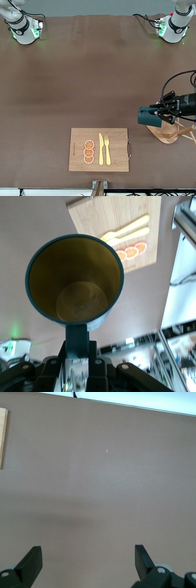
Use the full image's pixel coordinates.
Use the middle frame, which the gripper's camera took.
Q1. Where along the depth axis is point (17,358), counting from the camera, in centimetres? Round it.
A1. 94

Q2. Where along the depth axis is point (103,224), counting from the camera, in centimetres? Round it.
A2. 45

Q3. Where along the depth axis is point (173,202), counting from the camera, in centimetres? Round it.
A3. 46

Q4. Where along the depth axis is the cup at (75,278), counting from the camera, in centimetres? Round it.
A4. 21

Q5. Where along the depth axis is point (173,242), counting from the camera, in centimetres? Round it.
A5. 60

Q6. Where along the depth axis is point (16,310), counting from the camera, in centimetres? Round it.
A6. 73

